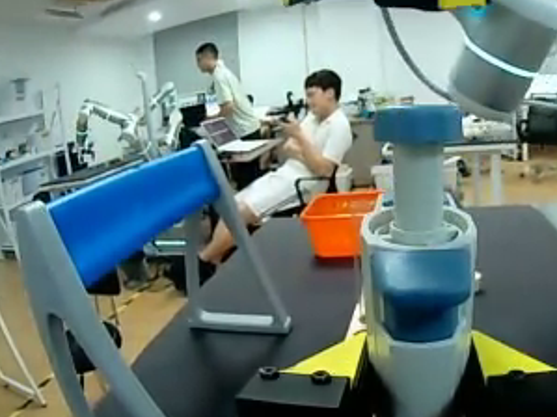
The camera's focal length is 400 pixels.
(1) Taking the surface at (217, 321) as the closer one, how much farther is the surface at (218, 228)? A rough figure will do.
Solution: The surface at (218, 228) sits 1.9 m further back.
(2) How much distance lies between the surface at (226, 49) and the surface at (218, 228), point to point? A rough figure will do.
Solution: I'd say 4.2 m.
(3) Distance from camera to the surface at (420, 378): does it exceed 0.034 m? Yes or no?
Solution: Yes.
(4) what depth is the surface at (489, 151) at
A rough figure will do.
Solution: 1.8 m or so.
